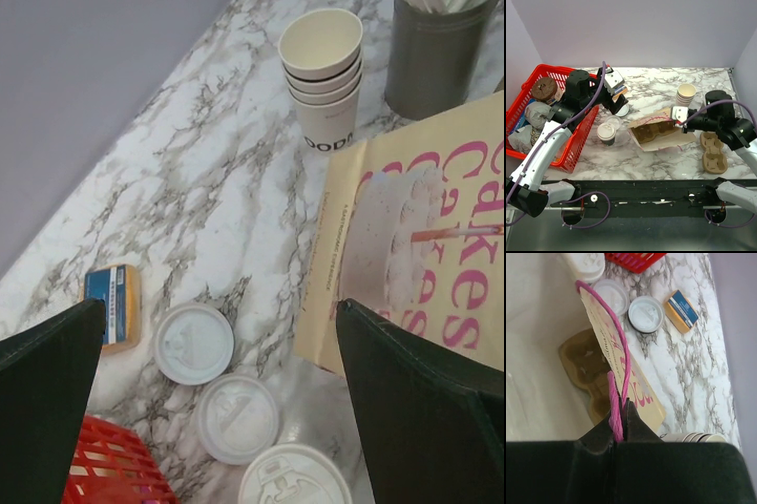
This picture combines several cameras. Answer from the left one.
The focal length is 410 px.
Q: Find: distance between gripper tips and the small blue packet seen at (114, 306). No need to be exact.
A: 390 millimetres
